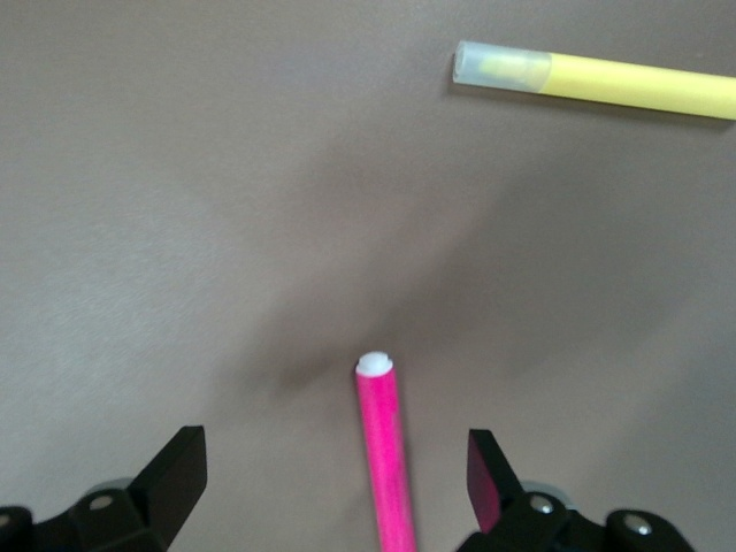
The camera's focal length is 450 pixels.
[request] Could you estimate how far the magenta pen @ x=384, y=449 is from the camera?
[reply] 19.4 cm
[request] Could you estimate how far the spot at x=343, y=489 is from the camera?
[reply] 20.1 cm
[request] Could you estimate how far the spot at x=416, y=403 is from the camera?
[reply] 19.8 cm
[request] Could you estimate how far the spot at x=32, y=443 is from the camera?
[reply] 18.5 cm
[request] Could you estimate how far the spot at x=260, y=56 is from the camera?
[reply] 17.3 cm
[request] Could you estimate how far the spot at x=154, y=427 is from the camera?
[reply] 18.9 cm
